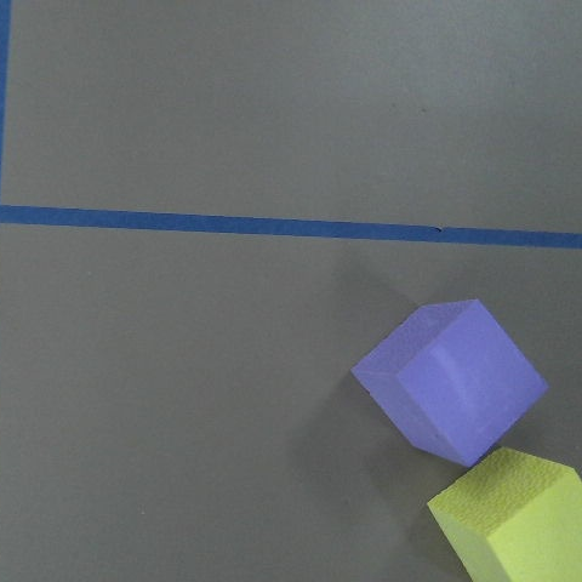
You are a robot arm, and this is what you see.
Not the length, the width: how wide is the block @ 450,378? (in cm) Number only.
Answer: 7.9
